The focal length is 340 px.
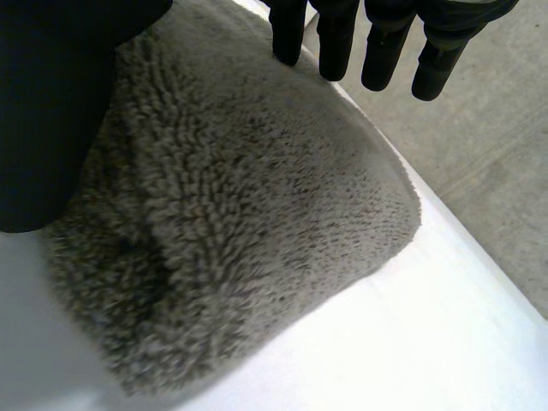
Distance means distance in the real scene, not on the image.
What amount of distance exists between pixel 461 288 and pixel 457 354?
0.402 ft

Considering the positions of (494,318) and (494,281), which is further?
(494,281)

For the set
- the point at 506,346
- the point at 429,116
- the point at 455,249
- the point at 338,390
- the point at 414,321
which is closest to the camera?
the point at 338,390

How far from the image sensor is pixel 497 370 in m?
0.244

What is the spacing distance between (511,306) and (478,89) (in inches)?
16.74

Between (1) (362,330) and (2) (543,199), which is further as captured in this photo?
(2) (543,199)

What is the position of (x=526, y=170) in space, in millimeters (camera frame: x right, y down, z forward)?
(456, -57, 597)

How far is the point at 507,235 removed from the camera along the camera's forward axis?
1.996ft

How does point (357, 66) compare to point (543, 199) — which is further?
point (357, 66)

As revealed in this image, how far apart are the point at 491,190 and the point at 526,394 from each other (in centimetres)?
47.1

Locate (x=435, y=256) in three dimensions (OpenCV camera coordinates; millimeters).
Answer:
(164, 54, 335)

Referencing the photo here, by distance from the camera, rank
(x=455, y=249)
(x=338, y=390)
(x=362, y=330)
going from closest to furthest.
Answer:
1. (x=338, y=390)
2. (x=362, y=330)
3. (x=455, y=249)

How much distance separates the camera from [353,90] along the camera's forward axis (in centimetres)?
81.8

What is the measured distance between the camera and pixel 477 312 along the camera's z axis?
0.306 m

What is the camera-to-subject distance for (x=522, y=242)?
0.594 metres

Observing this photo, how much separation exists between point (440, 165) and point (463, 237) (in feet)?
0.641

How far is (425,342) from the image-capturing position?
198mm

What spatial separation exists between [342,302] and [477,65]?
0.689 m

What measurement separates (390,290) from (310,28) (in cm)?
86.6

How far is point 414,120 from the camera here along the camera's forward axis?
72.3cm

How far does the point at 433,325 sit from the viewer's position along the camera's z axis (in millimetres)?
221

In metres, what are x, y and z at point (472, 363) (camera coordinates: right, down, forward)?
(0.134, 0.107, 0.222)

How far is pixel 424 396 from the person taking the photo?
0.526 feet
